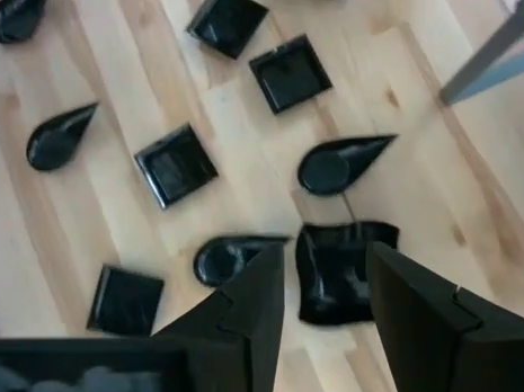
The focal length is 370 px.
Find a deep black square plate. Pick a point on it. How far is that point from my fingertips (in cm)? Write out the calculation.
Where the fingertips would meet: pixel (334, 261), depth ≈ 10.9 cm
Deep black square plate: pixel (290, 72), depth ≈ 35.5 cm
Ahead = object depth - fingertip depth = 35.5 - 10.9 = 24.6 cm
Right of the fingertips ≈ -1.9 cm
Down from the fingertips ≈ -14.0 cm
Straight-line distance = √(ahead² + right² + down²) = √(24.6² + (-1.9)² + (-14.0)²) = 28.4 cm
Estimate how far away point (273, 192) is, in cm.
35.3
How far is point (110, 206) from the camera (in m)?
0.360
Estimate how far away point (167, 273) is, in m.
0.349
